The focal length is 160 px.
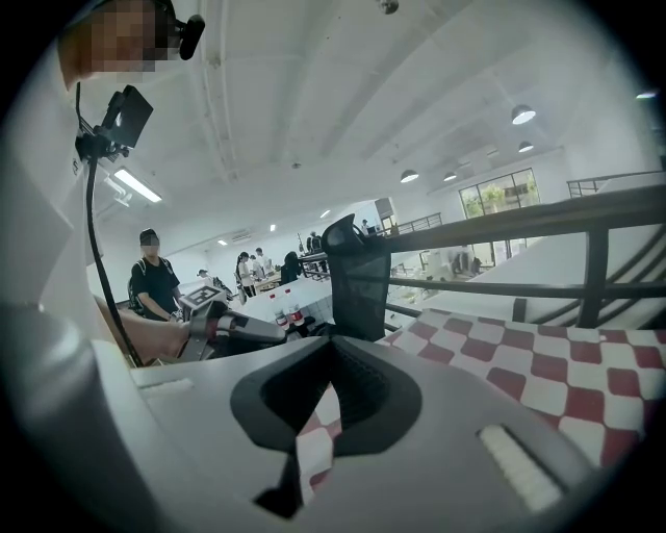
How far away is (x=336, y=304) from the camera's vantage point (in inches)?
39.61

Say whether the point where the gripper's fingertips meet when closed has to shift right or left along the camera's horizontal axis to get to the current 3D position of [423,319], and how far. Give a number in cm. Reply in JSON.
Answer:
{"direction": "right", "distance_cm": 33.6}

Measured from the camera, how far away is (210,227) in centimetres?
398.5

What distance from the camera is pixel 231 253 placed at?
486.6 cm

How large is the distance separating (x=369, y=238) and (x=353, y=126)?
4061 millimetres

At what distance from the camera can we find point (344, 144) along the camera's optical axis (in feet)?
12.225

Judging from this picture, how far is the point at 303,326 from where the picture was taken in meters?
1.000

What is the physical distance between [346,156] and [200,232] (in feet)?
16.399

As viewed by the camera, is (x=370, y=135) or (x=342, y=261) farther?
(x=370, y=135)

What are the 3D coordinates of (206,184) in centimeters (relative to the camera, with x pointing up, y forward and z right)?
(204.4, 322.9, -337.1)

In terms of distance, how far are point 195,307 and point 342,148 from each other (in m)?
4.968

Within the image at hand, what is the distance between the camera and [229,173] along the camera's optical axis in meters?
3.156

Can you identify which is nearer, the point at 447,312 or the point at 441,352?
the point at 441,352

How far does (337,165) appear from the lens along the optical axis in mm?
4225

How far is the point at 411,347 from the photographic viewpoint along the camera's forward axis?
41.6 cm

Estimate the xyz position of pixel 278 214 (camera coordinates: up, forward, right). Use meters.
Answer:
(1.461, 4.604, -1.733)

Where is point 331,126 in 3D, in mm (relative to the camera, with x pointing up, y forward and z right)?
(3198, 3035, -74)

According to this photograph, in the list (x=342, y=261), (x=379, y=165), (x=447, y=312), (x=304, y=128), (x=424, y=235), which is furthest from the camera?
(x=379, y=165)

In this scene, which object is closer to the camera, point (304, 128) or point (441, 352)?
point (441, 352)

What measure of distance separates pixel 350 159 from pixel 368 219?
2.187 metres

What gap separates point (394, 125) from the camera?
319.9 centimetres

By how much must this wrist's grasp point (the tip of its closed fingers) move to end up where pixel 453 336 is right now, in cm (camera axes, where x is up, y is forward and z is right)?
(-16.9, 27.1, 35.9)

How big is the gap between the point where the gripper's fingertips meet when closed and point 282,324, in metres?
0.963

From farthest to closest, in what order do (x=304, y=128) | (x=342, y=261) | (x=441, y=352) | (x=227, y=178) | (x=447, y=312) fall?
(x=227, y=178) → (x=304, y=128) → (x=342, y=261) → (x=447, y=312) → (x=441, y=352)

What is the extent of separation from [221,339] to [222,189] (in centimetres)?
486.7

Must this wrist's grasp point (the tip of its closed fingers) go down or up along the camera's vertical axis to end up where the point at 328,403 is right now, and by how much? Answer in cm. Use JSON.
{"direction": "down", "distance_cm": 29.8}

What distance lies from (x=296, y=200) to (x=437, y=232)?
4.637m
